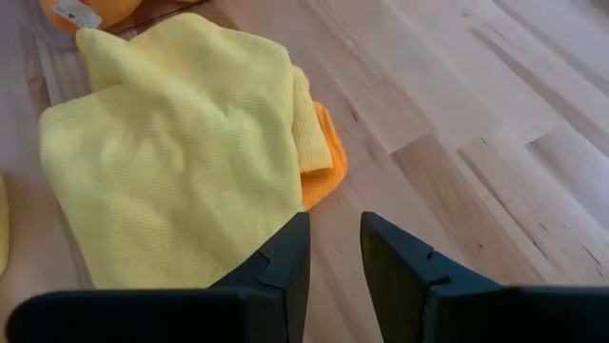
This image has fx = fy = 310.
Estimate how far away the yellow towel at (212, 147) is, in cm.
18.1
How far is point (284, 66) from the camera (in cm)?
21.0
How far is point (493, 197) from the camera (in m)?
0.215
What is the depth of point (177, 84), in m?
0.196
